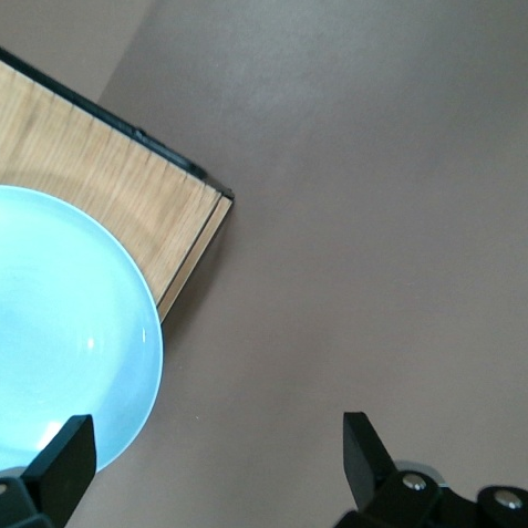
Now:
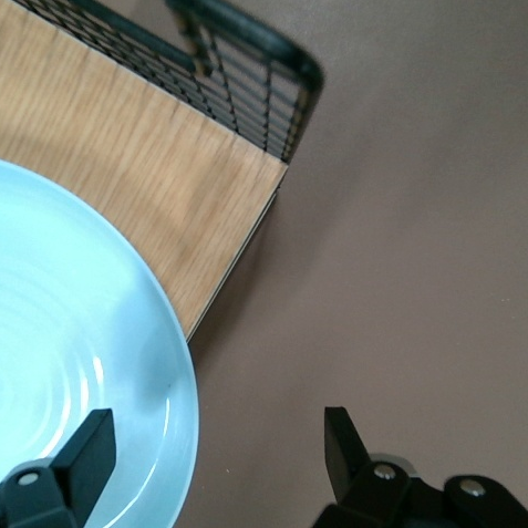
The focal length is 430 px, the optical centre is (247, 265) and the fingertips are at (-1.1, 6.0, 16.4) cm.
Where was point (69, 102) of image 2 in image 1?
[80, 152]
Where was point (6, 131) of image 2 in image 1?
[39, 170]
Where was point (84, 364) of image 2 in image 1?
[90, 322]
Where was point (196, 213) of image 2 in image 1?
[162, 223]
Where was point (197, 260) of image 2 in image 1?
[163, 253]
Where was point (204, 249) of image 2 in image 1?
[167, 246]
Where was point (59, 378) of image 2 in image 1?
[74, 329]
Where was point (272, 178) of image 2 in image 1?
[210, 201]
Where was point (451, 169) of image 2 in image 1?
[370, 184]
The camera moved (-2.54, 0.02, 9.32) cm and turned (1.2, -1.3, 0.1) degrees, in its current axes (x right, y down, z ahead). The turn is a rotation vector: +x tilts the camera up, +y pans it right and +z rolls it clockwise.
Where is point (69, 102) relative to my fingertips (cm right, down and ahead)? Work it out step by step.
Match in image 1: (80, 152)
Lens distortion: small
Without the rotation = (80, 152) rotated by (-1.2, 1.3, -0.1) degrees = (92, 163)
Shift in y = 163 - 102 = 61 px
Pixels from centre = 163 - 265 = -102 px
Depth = (focal length × move down - pixels from centre × move ahead) / shift = (430 × 0.02 - (-102) × 9.32) / 61 = (8.6 - (-950.64)) / 61 = 959.24 / 61 = 15.7 cm
Right of the camera = (x - centre x) × depth / focal length = (69 - 247) × 15.7 / 430 = -6.5 cm
Down from the camera = (y - centre y) × depth / focal length = (102 - 265) × 15.7 / 430 = -6.0 cm
From the fingertips = (right, down, depth) - fingertips = (-6.5, -6.0, 15.7) - (-1.1, 6.0, 16.4) = (-5.4, -12.0, -0.7) cm
Would closing now pinch that exact spot? no
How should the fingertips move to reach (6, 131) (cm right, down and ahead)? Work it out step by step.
Match in image 1: (39, 170)
Lens distortion: small
Without the rotation = (39, 170) rotated by (-1.2, 1.3, -0.1) degrees = (52, 181)
Shift in y = 181 - 131 = 50 px
Pixels from centre = 181 - 265 = -84 px
Depth = (focal length × move down - pixels from centre × move ahead) / shift = (430 × 0.02 - (-84) × 9.32) / 50 = (8.6 - (-782.88)) / 50 = 791.48 / 50 = 15.8 cm
Right of the camera ≈ -9.0 cm
Down from the camera ≈ -5.0 cm
From the fingertips = (right, down, depth) - fingertips = (-9.0, -5.0, 15.8) - (-1.1, 6.0, 16.4) = (-7.9, -11.0, -0.6) cm
Would closing now pinch that exact spot? no
